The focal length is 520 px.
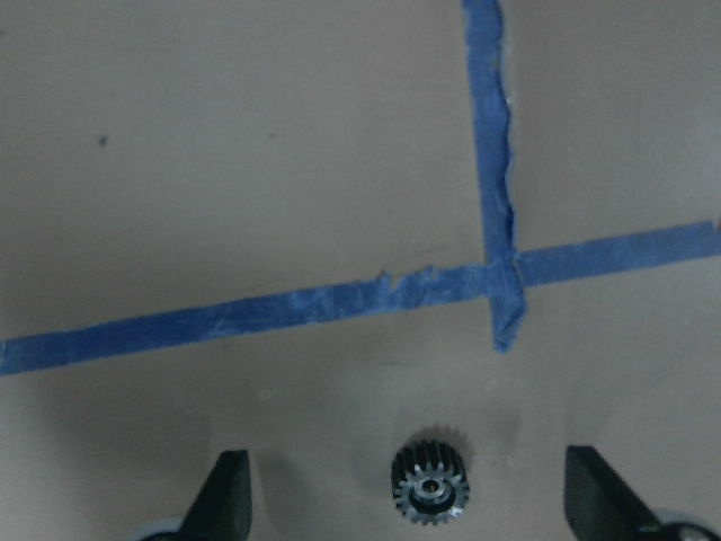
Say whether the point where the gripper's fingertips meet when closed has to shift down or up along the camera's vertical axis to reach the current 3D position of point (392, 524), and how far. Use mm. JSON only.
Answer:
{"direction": "down", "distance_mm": 21}

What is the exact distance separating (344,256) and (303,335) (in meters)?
0.025

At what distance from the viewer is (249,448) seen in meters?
0.153

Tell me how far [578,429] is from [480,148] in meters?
0.088

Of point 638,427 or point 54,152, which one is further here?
point 638,427

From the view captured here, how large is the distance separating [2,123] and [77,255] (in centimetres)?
3.5

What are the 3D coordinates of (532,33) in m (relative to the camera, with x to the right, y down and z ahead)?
(0.039, -0.056, 0.121)

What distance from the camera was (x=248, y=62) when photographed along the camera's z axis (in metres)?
0.122

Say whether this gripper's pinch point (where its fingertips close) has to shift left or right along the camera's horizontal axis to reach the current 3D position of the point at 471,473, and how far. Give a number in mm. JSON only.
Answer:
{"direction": "right", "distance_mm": 20}

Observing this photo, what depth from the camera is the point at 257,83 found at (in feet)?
0.404

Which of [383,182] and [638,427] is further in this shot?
[638,427]

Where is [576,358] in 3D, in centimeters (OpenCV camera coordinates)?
(6.0, 2.4, 14.7)

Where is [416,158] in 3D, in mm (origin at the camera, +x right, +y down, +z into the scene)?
(13, -28, 129)

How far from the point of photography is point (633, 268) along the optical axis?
139 mm

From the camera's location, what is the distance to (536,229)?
0.135 m

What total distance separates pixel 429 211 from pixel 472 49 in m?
0.039

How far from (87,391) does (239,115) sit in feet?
0.289

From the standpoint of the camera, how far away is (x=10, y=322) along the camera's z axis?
0.140 m

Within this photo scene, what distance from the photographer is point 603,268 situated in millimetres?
139

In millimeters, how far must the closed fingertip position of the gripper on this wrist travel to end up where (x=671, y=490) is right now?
84

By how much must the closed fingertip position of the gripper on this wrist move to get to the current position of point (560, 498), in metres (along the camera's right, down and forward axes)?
(0.048, 0.012, 0.001)

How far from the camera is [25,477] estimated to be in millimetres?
154

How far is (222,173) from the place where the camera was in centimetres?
12.9

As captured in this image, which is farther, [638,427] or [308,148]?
[638,427]
